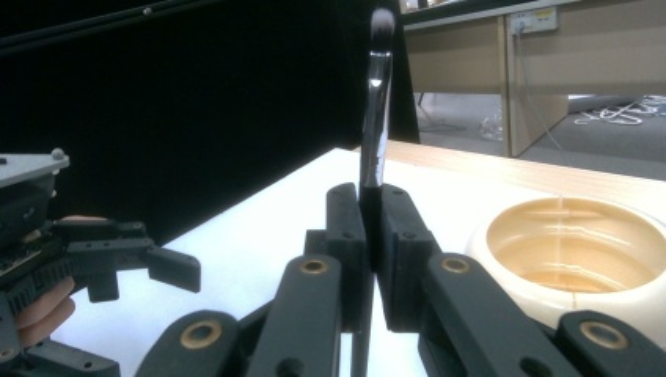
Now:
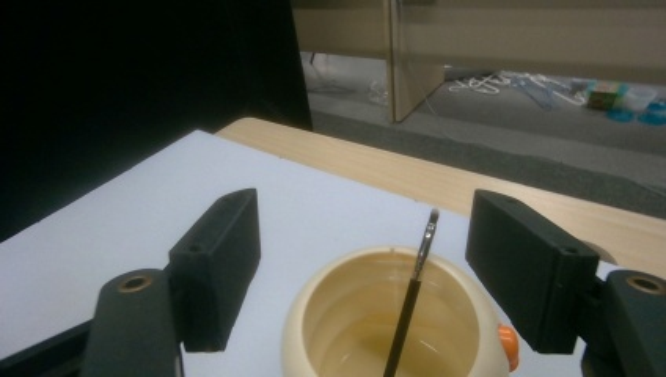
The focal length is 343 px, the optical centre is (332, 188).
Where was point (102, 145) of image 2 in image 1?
[245, 172]
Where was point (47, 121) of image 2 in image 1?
[211, 152]
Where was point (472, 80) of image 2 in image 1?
[603, 112]
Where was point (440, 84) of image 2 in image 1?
[563, 117]
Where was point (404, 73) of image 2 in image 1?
[522, 106]
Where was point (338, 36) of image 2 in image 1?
[450, 75]
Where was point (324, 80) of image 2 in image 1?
[432, 120]
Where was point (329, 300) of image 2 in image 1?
[497, 242]
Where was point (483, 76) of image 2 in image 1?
[618, 106]
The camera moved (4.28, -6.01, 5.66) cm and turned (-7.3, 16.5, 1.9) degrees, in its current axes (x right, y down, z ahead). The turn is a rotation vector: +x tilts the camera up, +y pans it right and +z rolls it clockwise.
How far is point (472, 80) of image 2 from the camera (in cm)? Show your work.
Same point in image 1: (603, 112)
Lens distortion: small
Corrected for the turn = (603, 112) rotated by (7.3, -16.5, -1.9) degrees = (473, 74)
Shift in y = 74 − 80 = -6 px, too small to triangulate
Depth by eye ≈ 204.2 cm
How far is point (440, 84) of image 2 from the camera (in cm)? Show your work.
Same point in image 1: (563, 117)
Lens distortion: small
Corrected for the turn = (563, 117) rotated by (7.3, -16.5, -1.9) degrees = (442, 77)
Shift in y = 77 − 84 = -7 px, too small to triangulate
Depth by eye ≈ 201.8 cm
